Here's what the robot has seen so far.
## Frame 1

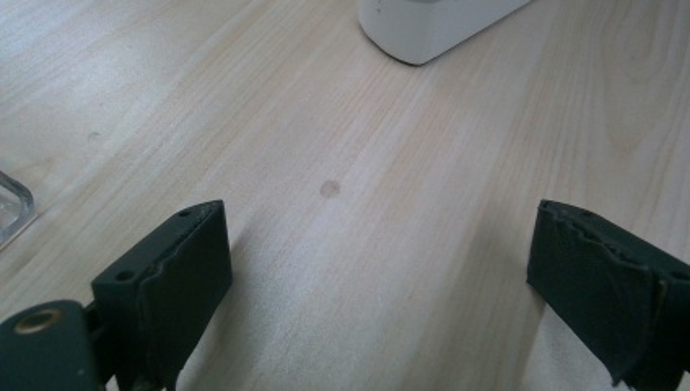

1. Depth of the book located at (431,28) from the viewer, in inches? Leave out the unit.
4.9
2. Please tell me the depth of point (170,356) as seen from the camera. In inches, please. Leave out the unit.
2.5
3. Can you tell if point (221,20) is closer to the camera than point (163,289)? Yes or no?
No.
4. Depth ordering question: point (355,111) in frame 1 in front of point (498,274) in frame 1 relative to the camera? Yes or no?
No.
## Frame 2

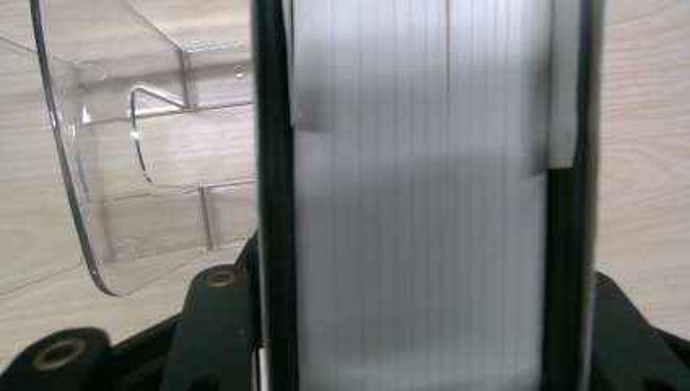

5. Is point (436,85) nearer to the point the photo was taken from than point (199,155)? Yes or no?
Yes.
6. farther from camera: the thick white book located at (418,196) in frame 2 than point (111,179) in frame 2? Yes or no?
No.
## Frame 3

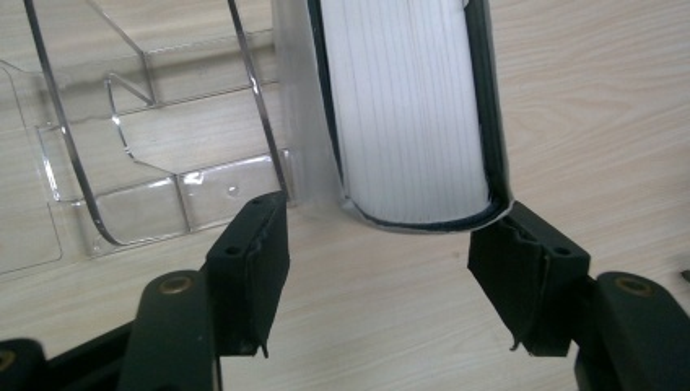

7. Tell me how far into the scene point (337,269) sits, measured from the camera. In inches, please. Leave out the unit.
11.4
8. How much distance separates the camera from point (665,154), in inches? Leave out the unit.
13.4
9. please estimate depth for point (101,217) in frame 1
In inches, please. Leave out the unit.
4.2
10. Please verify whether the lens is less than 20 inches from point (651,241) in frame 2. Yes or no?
Yes.
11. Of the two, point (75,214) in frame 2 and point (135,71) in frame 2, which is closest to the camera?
point (75,214) in frame 2
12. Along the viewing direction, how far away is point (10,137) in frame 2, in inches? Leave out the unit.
9.5
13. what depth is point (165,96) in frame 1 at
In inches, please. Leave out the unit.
5.2
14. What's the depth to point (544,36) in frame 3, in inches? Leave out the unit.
12.6
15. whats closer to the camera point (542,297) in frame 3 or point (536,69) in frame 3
point (542,297) in frame 3
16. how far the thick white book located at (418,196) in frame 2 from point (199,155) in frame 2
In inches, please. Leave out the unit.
9.0
